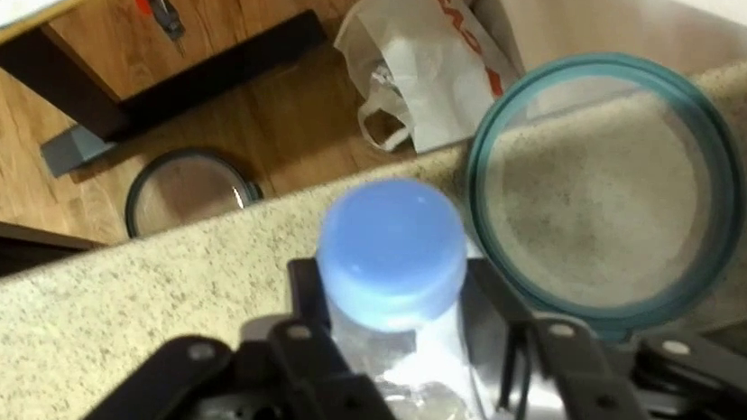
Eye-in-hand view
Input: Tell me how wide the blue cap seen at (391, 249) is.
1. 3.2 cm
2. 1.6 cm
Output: 1.
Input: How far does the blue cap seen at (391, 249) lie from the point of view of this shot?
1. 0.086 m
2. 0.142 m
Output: 2.
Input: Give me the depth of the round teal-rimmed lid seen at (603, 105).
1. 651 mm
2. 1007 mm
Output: 1.
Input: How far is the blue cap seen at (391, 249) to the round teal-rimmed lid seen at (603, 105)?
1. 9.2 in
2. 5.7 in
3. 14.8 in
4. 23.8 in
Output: 4.
